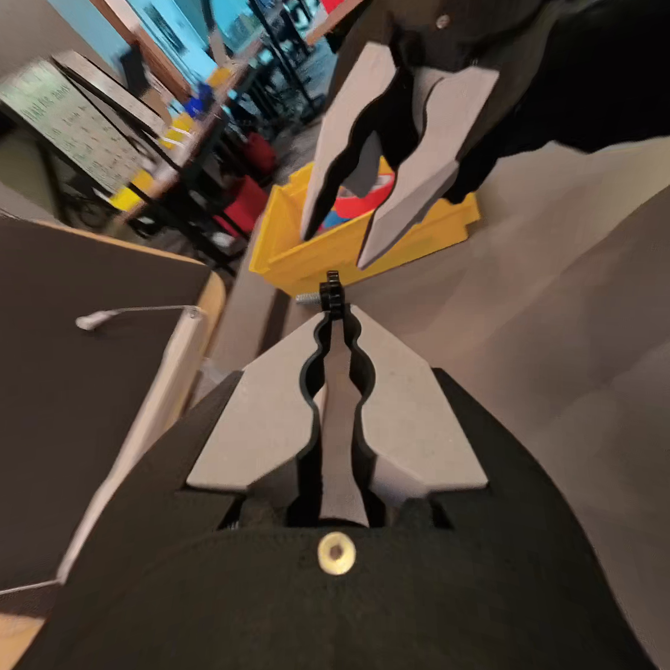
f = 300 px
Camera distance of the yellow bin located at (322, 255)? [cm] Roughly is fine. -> approx. 40 cm
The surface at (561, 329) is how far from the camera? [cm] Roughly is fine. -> approx. 27 cm
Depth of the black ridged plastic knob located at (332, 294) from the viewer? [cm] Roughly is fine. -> approx. 14 cm
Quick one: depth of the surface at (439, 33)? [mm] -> approx. 145 mm
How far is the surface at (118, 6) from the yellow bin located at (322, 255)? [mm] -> approx. 4654 mm
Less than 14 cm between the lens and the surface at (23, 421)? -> nope
